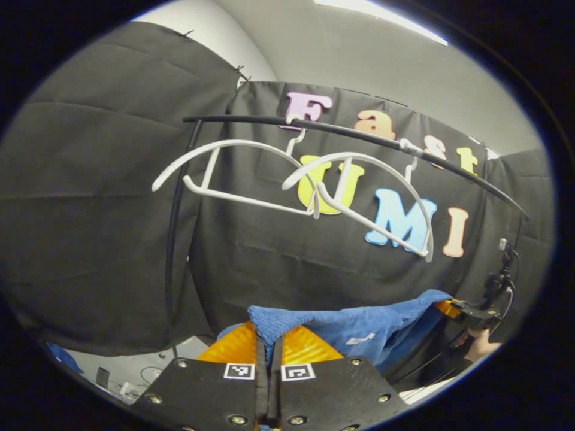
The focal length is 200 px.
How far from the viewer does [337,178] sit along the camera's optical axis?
0.976 meters

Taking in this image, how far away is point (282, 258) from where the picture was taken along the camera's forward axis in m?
0.905

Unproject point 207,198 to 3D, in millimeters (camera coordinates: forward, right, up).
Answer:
(976, -435, 108)

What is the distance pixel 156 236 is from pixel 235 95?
1165mm

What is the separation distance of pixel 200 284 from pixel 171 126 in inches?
38.98

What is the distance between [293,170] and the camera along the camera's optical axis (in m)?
1.000

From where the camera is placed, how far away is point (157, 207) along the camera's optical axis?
734 millimetres

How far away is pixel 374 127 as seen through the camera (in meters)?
0.959

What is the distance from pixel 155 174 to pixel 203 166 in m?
0.315

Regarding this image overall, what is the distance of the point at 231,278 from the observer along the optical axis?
0.915 metres

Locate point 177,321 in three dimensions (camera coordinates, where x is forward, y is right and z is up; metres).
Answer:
(0.807, -0.614, -0.702)

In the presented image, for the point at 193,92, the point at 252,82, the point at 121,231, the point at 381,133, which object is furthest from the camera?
the point at 252,82

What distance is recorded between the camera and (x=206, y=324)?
976 mm

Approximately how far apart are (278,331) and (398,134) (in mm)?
1253

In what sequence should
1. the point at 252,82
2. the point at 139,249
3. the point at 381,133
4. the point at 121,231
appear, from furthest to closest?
the point at 252,82
the point at 381,133
the point at 139,249
the point at 121,231

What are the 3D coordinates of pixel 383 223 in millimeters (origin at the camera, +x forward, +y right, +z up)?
(878, 487, -44)

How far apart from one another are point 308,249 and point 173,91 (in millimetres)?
1165

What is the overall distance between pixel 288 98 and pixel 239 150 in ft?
1.807

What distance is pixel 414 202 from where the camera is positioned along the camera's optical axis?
86.3 centimetres

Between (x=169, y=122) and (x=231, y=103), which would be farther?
(x=231, y=103)

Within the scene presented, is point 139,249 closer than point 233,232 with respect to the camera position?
Yes

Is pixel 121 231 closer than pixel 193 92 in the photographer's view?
Yes

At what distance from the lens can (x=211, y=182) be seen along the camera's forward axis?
1.002 m
